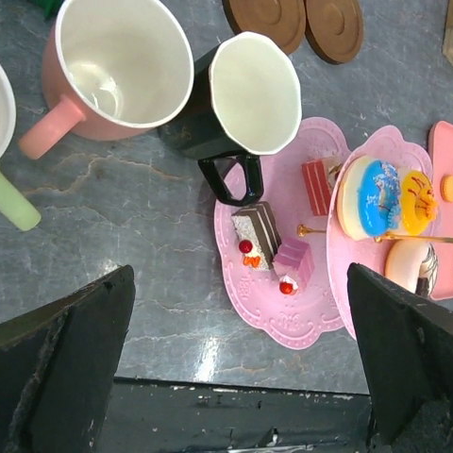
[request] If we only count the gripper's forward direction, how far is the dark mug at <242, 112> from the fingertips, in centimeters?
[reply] Still 19.8 centimeters.
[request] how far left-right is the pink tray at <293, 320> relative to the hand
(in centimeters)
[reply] That's 6.0 centimeters right.
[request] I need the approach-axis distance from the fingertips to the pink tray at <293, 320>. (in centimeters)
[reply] Approx. 11.3 centimeters.
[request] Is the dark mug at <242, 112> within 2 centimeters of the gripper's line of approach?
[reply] No
